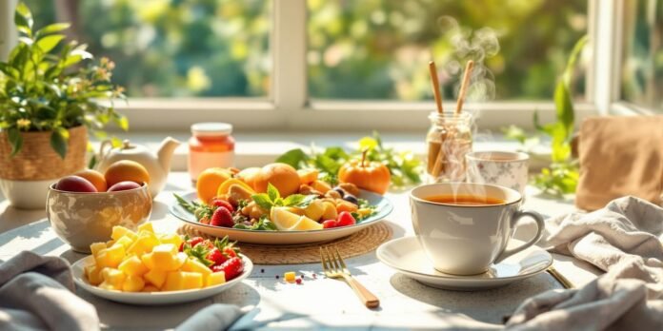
[request] Measure the straight-line distance from the white ceramic plate near (287, 236) to the white saucer near (490, 279).
[reply] 0.26 meters
[request] Measure the straight-line distance from the woven rattan placemat near (310, 249) to the plate of pineapple chunks near (159, 266).
[reply] 0.25 meters
[request] Measure the straight-line distance from the white teacup near (468, 225) to the decorative bowl near (95, 214).
[reply] 0.41 meters
[request] Could you tell me how long the decorative bowl is in the real world?
[reply] 0.11 meters
[request] How big is the white saucer along its longest side?
[reply] 0.17 meters
[request] how long is the plate of pineapple chunks near (159, 266) actually, not in the image
[reply] 0.17 meters
[request] which is larger the white ceramic plate near (287, 236) or the white teacup near (468, 225)
[reply] The white ceramic plate
